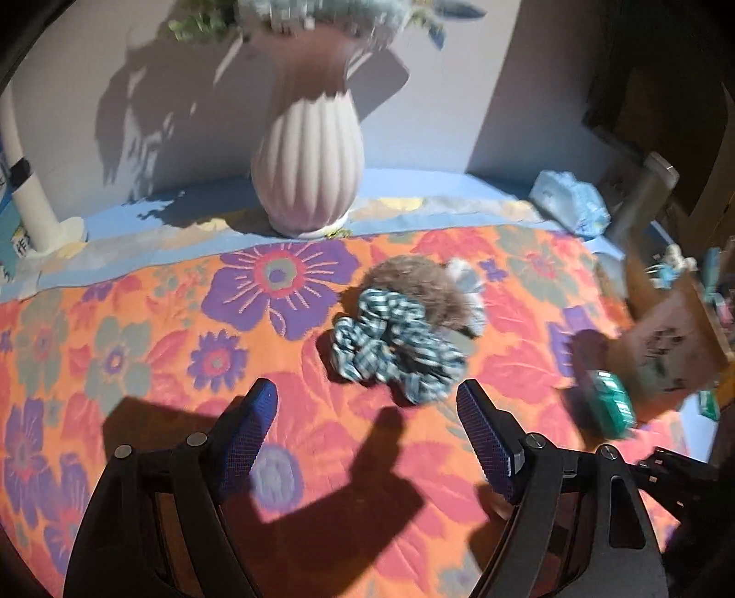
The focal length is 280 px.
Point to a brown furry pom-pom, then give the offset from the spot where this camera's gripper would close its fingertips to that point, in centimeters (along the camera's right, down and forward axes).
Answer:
(414,290), offset (2.6, -4.4, 1.9)

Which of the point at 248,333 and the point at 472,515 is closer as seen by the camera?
the point at 472,515

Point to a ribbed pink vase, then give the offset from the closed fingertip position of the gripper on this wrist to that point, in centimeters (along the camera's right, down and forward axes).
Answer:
[308, 170], offset (-3.8, -12.7, 4.3)

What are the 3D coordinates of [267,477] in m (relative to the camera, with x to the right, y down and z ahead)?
(-0.049, 0.086, 0.118)

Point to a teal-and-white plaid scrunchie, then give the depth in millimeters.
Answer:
[395,354], 151 millimeters

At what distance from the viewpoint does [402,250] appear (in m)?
0.23

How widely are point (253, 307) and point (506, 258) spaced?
22.4cm

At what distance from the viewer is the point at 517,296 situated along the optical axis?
0.713 feet

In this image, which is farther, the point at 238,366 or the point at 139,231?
the point at 139,231

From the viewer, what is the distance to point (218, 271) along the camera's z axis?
0.19m

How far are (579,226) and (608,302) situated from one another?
0.12 meters

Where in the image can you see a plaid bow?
(469,285)

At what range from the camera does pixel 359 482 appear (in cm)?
12.3

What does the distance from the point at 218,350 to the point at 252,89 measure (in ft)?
0.87

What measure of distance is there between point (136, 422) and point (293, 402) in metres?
0.10

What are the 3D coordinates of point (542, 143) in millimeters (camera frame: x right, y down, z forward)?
(293, -271, 341)

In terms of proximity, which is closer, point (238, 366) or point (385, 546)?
point (385, 546)

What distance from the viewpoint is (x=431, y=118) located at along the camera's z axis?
29.4cm

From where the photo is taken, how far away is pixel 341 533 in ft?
0.35

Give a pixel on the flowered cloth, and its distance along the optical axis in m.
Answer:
(138, 350), 0.143 m

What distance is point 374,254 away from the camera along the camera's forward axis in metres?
0.22

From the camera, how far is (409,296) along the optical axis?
5.96 inches
